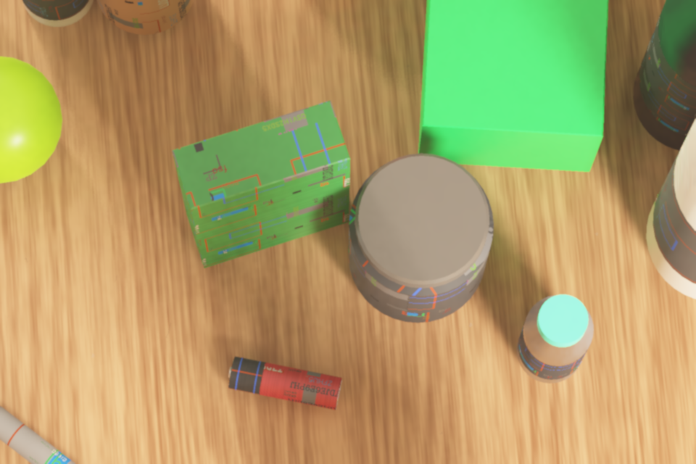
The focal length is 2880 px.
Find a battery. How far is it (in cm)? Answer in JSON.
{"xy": [284, 383], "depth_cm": 182.7}
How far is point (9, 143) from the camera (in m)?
1.81
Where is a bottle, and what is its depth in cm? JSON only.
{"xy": [554, 338], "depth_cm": 174.0}
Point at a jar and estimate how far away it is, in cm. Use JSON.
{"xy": [419, 238], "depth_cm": 174.9}
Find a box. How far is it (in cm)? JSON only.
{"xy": [265, 183], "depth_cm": 169.5}
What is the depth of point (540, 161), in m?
1.86
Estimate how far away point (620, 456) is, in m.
1.84
